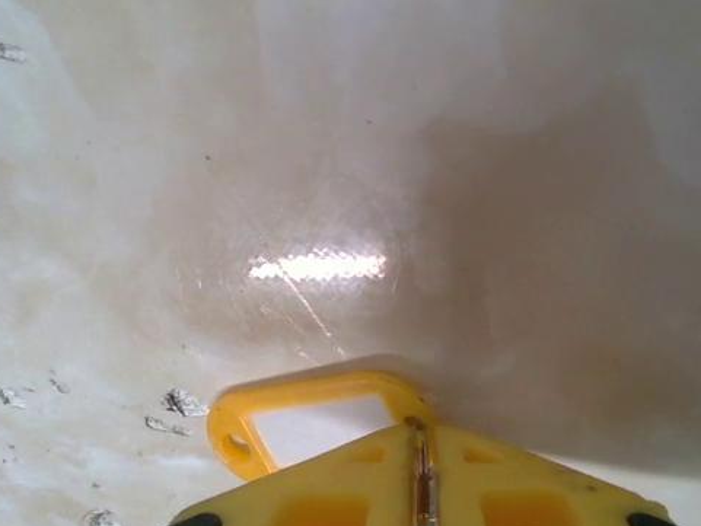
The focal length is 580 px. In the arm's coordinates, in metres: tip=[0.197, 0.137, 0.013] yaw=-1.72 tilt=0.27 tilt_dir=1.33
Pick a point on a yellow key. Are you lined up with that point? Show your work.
Yellow key: at (306, 424)
Spot straight below the gripper: (436, 426)
Gap right in the picture ≈ -0.024 m
Gap up in the picture ≈ -0.004 m
Picture right, in the arm's axes = (cos(yaw), sin(yaw)) = (cos(-1.72), sin(-1.72)) = (-0.149, -0.989)
Picture up, in the arm's axes = (-sin(yaw), cos(yaw)) = (0.989, -0.149)
Move = gap right × picture right + gap up × picture up = -0.024 × (-0.149, -0.989) + (-0.004) × (0.989, -0.149) = (0.000, 0.024) m
New position = tip + move = (0.197, 0.137) + (0.000, 0.024) = (0.197, 0.161) m
Distance to move = √(0.000² + 0.024²) = 0.024 m
Lined up (within 0.02 m)? 0.024 ≥ 0.02, so no
